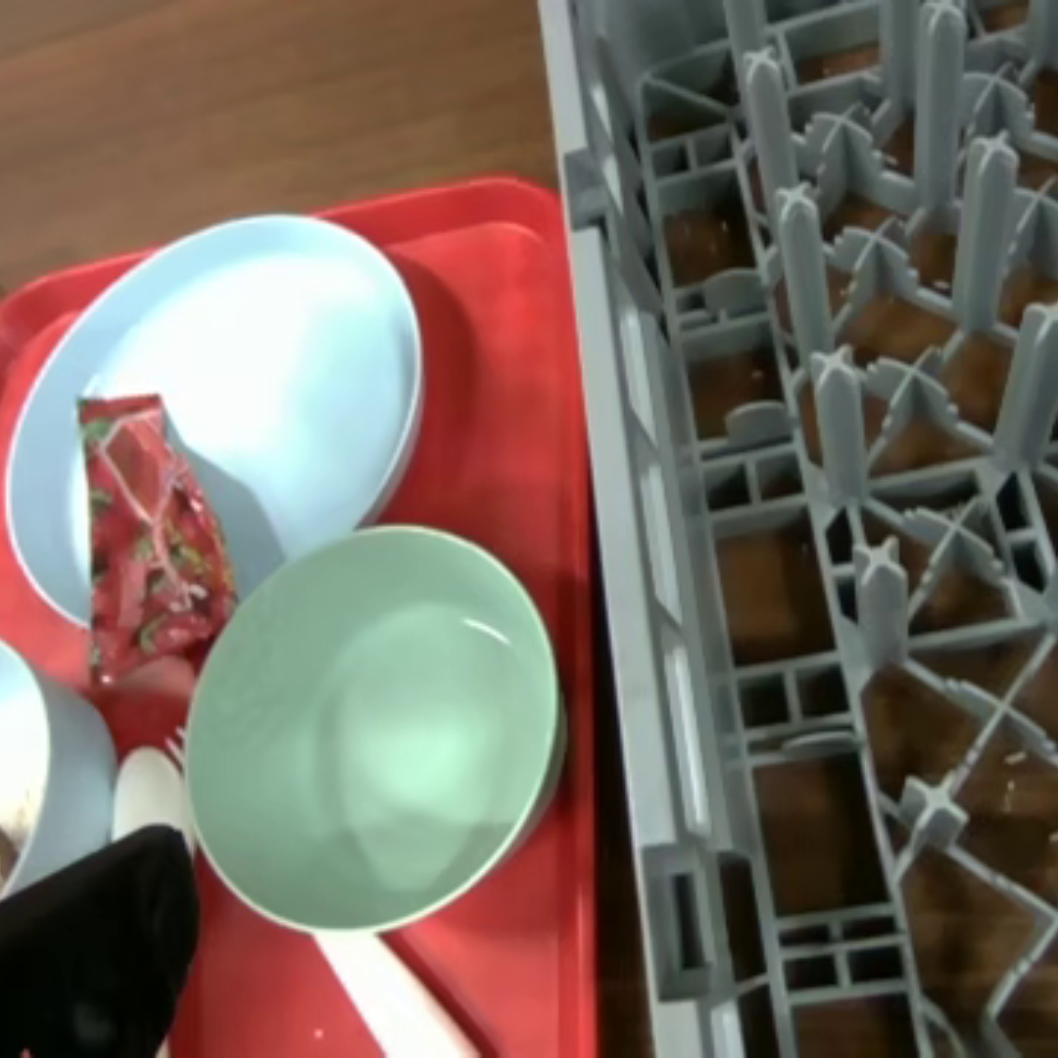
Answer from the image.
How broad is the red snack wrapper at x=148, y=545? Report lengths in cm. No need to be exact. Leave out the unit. 5
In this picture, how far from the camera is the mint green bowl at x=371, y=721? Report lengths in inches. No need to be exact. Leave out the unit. 13
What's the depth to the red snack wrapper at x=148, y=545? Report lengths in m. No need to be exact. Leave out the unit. 0.34
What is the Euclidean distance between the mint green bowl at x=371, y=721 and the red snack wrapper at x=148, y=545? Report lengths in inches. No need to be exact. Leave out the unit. 4
